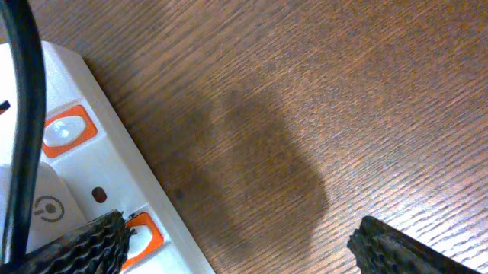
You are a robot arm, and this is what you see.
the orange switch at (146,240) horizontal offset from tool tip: 4.0cm left
